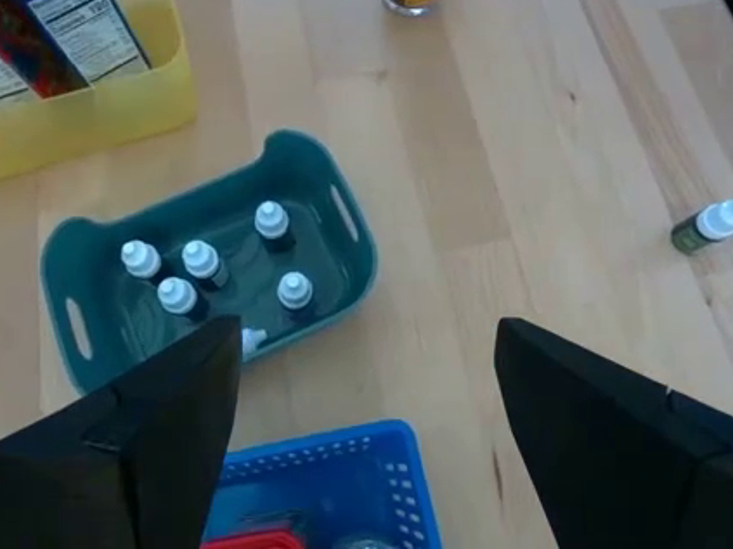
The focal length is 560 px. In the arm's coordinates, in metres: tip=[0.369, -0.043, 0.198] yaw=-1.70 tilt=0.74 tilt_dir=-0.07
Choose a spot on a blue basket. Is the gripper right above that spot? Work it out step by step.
Blue basket: at (342, 473)
Going straight down, the gripper lands at: (358, 424)
Gap right in the picture ~ -0.009 m
Gap up in the picture ~ -0.024 m
Picture right, in the arm's axes = (cos(yaw), sin(yaw)) = (cos(-1.70), sin(-1.70)) = (-0.129, -0.992)
Picture up, in the arm's axes = (-sin(yaw), cos(yaw)) = (0.992, -0.129)
Move = gap right * picture right + gap up * picture up = -0.009 * (-0.129, -0.992) + (-0.024) * (0.992, -0.129) = (-0.023, 0.012) m
Goal = tip + move = (0.369, -0.043) + (-0.023, 0.012) = (0.346, -0.031) m
Distance to move = sqrt((-0.023)**2 + 0.012**2) = 0.026 m
Lined up (within 0.02 m)? 0.026 >= 0.02, so no
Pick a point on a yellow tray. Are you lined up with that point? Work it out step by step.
Yellow tray: at (54, 130)
Going straight down, the gripper lands at: (358, 424)
Gap right in the picture ~ -0.172 m
Gap up in the picture ~ 0.162 m
Picture right, in the arm's axes = (cos(yaw), sin(yaw)) = (cos(-1.70), sin(-1.70)) = (-0.129, -0.992)
Picture up, in the arm's axes = (-sin(yaw), cos(yaw)) = (0.992, -0.129)
Move = gap right * picture right + gap up * picture up = -0.172 * (-0.129, -0.992) + 0.162 * (0.992, -0.129) = (0.183, 0.150) m
Goal = tip + move = (0.369, -0.043) + (0.183, 0.150) = (0.552, 0.107) m
Distance to move = sqrt(0.183**2 + 0.150**2) = 0.237 m
Lined up (within 0.02 m)? 0.237 >= 0.02, so no
